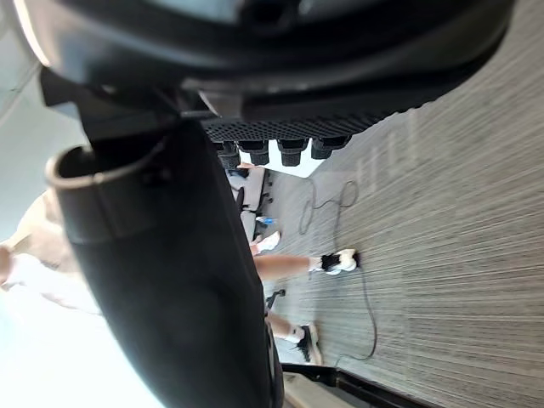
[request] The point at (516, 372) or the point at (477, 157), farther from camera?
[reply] point at (477, 157)
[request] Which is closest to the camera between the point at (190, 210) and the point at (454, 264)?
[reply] point at (190, 210)
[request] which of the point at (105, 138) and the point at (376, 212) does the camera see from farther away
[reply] point at (376, 212)
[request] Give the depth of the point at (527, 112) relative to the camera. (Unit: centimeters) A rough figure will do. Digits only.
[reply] 61
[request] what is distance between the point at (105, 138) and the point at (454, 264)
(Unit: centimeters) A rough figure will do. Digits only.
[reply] 87
